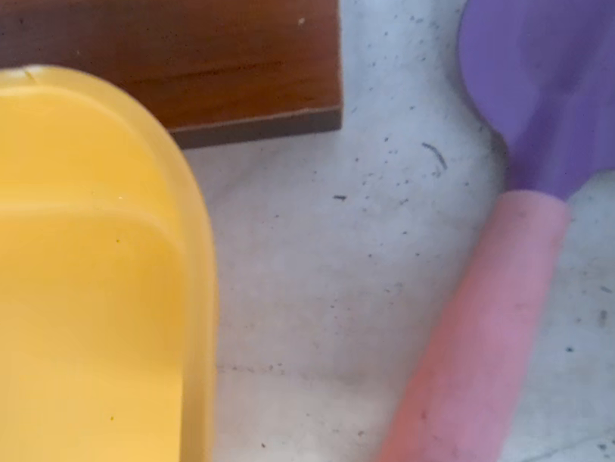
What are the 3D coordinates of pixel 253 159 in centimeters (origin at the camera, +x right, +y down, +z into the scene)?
(-1.9, -2.2, 17.8)

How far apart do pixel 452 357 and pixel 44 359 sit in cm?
12.9

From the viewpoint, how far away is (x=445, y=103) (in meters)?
0.179

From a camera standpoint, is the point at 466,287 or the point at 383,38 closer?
the point at 466,287

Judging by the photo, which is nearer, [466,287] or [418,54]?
[466,287]

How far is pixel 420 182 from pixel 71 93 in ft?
0.351

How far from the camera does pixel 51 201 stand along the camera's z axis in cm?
17.0

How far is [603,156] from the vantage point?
16.8 cm

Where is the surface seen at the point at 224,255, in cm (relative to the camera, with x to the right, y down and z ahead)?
(-2.8, 0.8, 17.2)

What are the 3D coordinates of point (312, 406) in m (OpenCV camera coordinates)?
(0.001, 0.051, 0.161)

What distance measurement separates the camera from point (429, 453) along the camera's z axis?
0.426 ft

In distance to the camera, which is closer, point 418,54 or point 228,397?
point 228,397

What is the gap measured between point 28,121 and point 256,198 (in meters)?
0.077

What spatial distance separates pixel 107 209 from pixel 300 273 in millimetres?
70

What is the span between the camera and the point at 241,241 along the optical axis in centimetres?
17.3

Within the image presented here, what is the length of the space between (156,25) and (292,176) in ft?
0.220

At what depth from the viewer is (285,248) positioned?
17.1cm

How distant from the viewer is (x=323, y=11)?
17.1 cm

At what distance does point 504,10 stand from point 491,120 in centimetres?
2.8

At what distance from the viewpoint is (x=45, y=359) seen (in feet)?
0.534

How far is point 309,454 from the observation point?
0.158 meters
